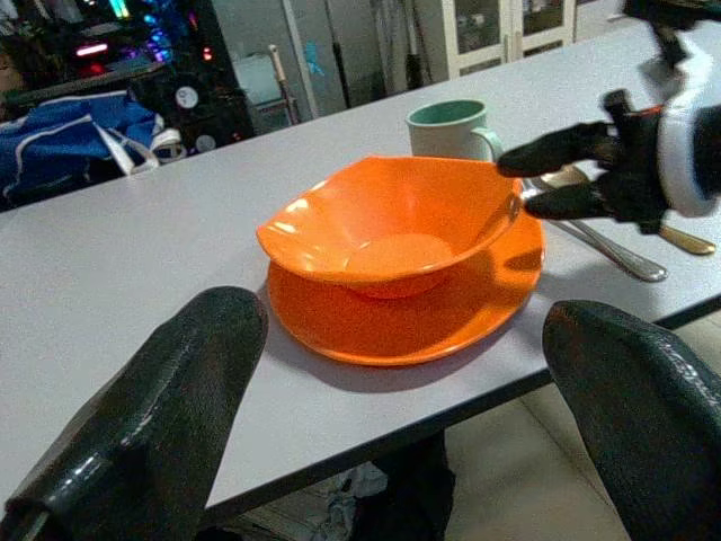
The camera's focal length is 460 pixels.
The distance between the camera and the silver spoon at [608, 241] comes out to 340 mm.
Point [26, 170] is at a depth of 801 mm.
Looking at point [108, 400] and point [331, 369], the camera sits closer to point [108, 400].
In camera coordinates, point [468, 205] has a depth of 359 mm.
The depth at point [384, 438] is 248 mm.
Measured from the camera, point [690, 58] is 242 mm away.
